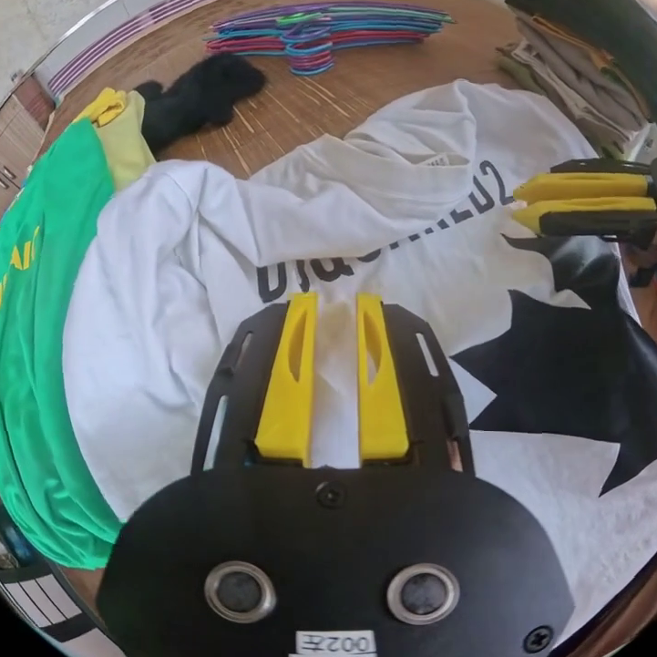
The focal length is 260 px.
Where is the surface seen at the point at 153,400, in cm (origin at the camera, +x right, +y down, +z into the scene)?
(-13.1, 5.8, 16.7)

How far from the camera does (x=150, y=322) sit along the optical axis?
15.4 centimetres

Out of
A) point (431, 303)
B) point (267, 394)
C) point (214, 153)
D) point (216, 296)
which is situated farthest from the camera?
point (214, 153)

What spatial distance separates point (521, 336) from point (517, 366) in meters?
0.029

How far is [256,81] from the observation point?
29.7 cm

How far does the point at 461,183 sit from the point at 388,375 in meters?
0.218

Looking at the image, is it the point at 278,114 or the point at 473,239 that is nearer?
the point at 473,239

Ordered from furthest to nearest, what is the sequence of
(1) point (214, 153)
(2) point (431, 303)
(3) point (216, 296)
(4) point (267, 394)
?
(1) point (214, 153) → (2) point (431, 303) → (3) point (216, 296) → (4) point (267, 394)

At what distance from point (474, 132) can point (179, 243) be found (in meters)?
0.370

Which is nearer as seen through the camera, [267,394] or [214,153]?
[267,394]

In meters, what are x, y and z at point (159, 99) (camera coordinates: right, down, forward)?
(-0.299, -0.369, 0.265)

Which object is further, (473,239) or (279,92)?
(279,92)

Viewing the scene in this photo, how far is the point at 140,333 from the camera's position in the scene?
0.156 m

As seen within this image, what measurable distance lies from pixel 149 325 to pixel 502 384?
0.287 metres

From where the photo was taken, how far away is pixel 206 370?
0.178 metres

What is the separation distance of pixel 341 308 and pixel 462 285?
4.69 inches

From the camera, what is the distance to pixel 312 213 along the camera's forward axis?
0.208 m

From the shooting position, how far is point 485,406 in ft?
0.652

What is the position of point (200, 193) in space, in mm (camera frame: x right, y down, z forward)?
(-99, -98, 163)

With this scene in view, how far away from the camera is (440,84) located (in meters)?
0.299

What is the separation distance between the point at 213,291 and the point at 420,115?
0.317m

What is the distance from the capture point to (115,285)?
14.5 centimetres

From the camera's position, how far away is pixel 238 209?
0.196 m
